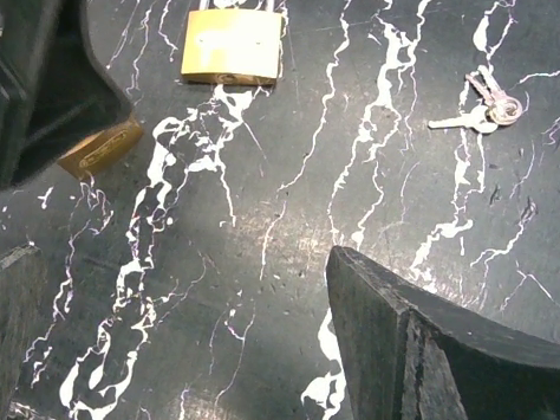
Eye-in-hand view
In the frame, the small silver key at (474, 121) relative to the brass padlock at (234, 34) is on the right.
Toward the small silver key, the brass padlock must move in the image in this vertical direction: down.
